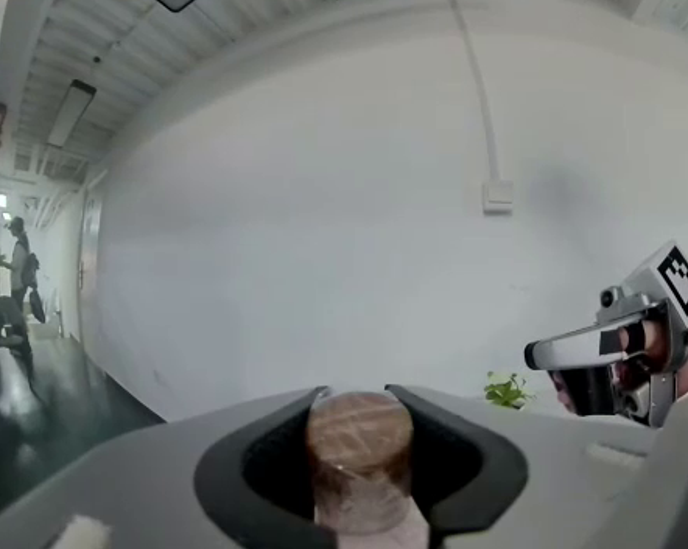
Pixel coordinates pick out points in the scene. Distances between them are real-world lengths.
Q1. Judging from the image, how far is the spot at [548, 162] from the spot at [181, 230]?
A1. Just about 171.6 cm.

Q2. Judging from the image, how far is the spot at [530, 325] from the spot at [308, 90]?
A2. Just about 127.5 cm.

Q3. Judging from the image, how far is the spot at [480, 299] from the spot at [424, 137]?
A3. Just about 57.9 cm.

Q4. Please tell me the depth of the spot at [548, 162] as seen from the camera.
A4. Somewhere near 56.1 cm.

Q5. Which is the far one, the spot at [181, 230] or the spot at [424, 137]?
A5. It's the spot at [181, 230].

